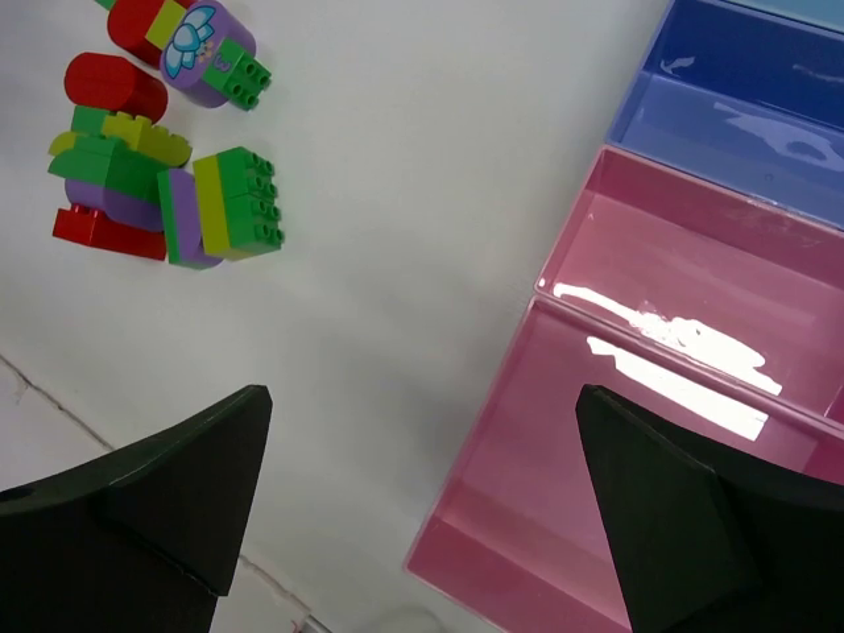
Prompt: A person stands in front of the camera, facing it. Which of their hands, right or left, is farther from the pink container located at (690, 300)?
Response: Right

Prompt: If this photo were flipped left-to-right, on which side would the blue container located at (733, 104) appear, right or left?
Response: Left

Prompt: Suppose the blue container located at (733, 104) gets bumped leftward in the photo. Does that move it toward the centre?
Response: Yes

